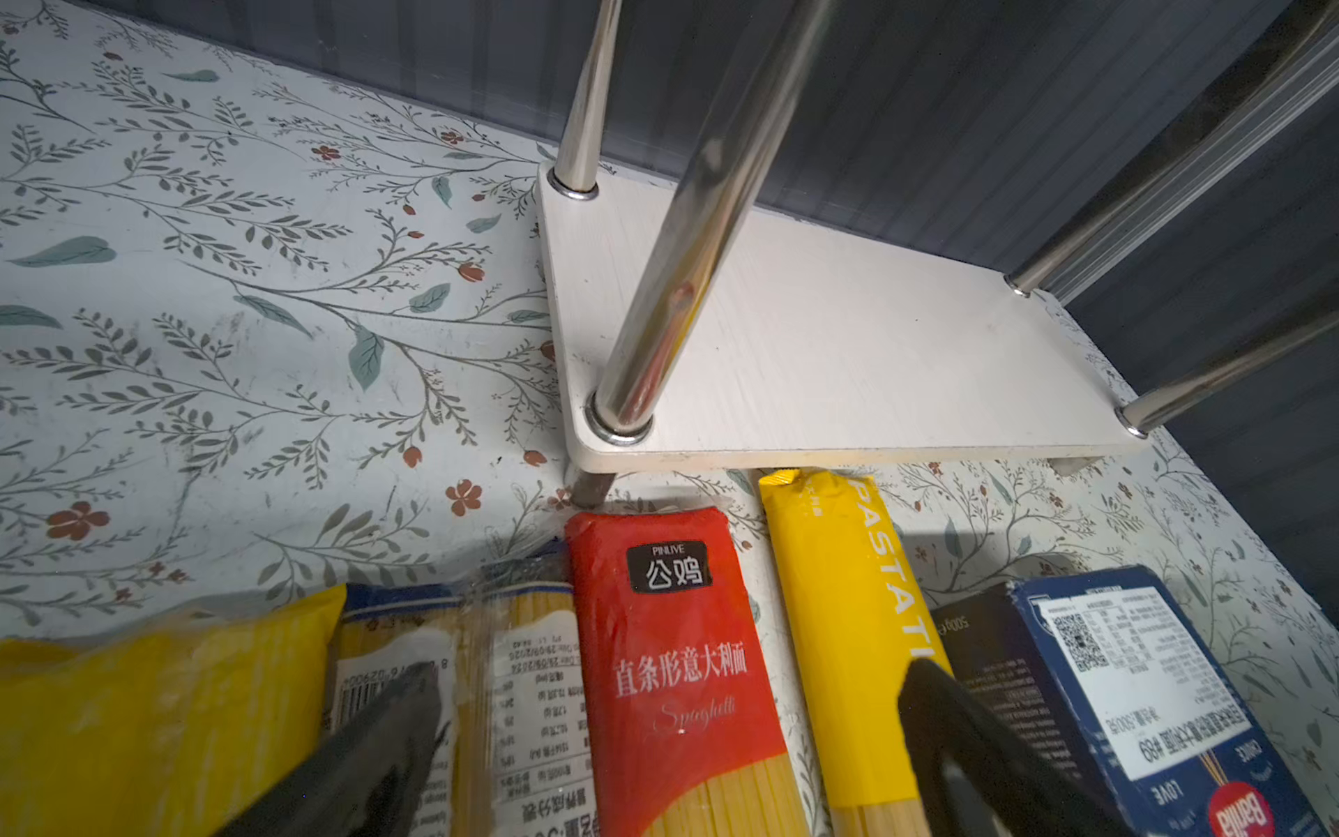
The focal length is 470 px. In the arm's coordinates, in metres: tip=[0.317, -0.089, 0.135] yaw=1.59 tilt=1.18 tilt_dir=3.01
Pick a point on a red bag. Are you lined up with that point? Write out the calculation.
Red bag: at (673, 652)
Going straight down, the gripper lands at: (572, 753)
Gap right in the image ≈ 0.037 m
Gap up in the image ≈ 0.032 m
Image right, in the arm's axes = (cos(yaw), sin(yaw)) = (cos(1.59), sin(1.59)) = (-0.019, 1.000)
Image up, in the arm's axes = (-sin(yaw), cos(yaw)) = (-1.000, -0.019)
Move = gap right × image right + gap up × image up = 0.037 × (-0.019, 1.000) + 0.032 × (-1.000, -0.019) = (-0.033, 0.036) m
Target = tip + move = (0.317, -0.089) + (-0.033, 0.036) = (0.284, -0.053) m
Length of the move = √((-0.033)² + 0.036²) = 0.049 m
Lined up (within 0.02 m)? 0.049 ≥ 0.02, so no
